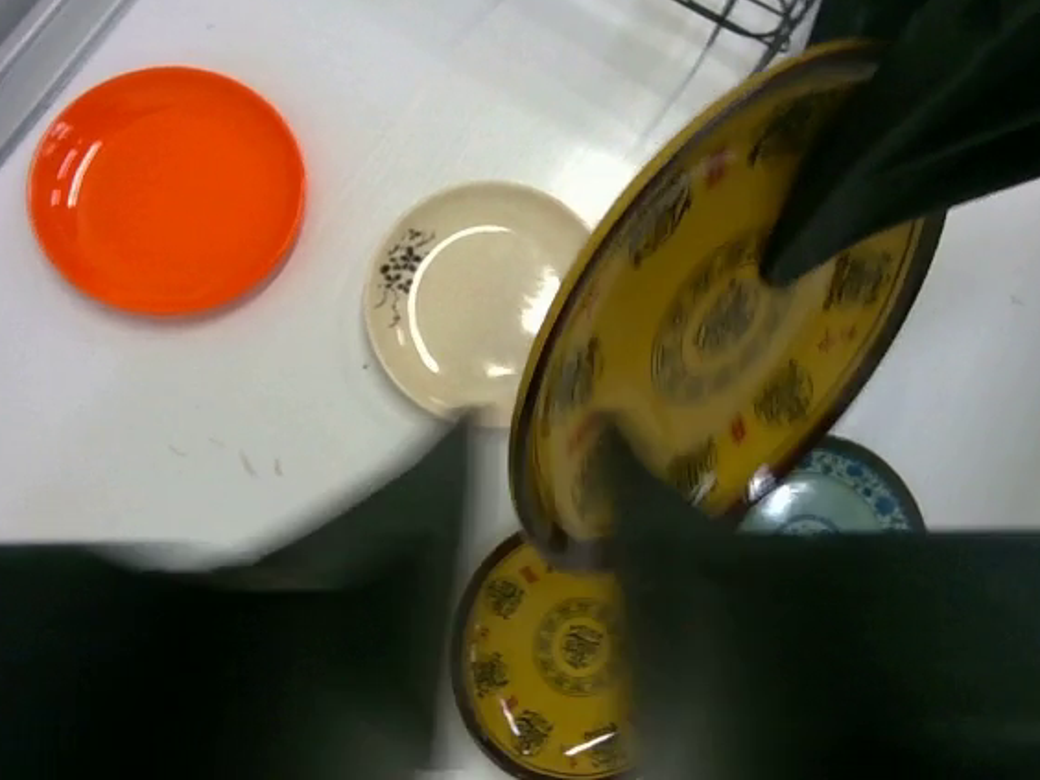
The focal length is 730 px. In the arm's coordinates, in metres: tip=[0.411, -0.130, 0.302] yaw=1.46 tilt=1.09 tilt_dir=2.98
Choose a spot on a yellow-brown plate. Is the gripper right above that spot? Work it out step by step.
Yellow-brown plate: pixel (720, 369)
Going straight down, the gripper lands at: (532, 435)
Error right in the picture ≈ 0.058 m
Error up in the picture ≈ 0.023 m
Picture right, in the arm's axes = (cos(yaw), sin(yaw)) = (cos(1.46), sin(1.46)) = (0.111, 0.994)
Picture up, in the arm's axes = (-sin(yaw), cos(yaw)) = (-0.994, 0.111)
Move = error right * picture right + error up * picture up = 0.058 * (0.111, 0.994) + 0.023 * (-0.994, 0.111) = (-0.016, 0.060) m
Goal = tip + move = (0.411, -0.130) + (-0.016, 0.060) = (0.395, -0.070) m
Distance to move = sqrt((-0.016)^2 + 0.060^2) = 0.062 m
Lined up (within 0.02 m)? 0.062 >= 0.02, so no
